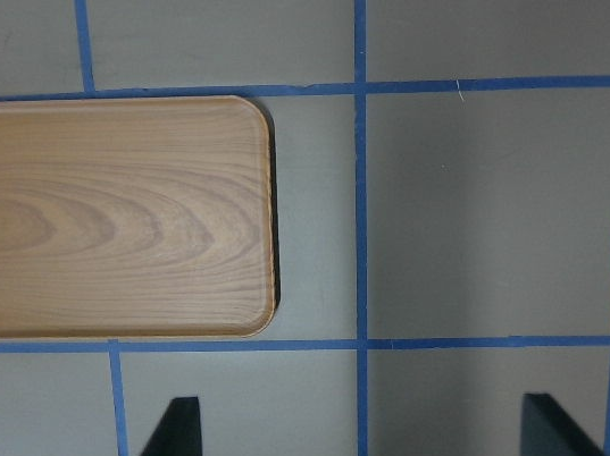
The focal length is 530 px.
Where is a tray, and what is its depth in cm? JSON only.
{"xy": [110, 217], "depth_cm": 49.1}
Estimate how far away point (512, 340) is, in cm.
50.3
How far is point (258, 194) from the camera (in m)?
0.482
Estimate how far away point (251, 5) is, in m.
0.456
